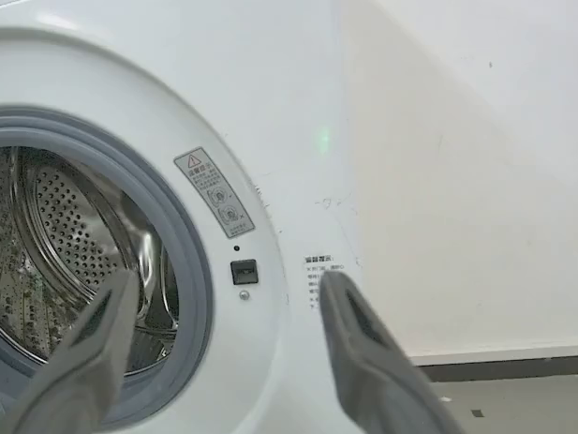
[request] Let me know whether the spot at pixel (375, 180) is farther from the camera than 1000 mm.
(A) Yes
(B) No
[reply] (B)
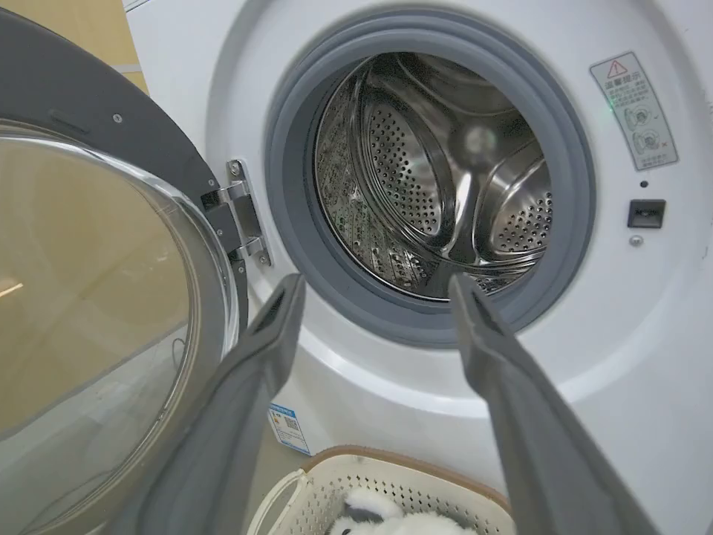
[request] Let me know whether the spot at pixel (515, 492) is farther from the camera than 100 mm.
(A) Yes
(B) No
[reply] (B)
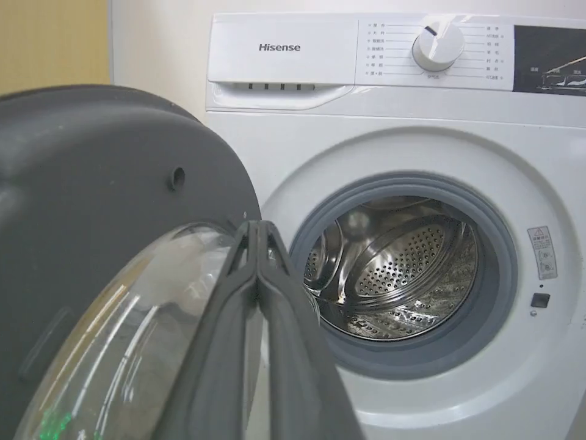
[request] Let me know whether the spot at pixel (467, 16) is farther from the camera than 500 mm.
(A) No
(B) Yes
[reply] (A)
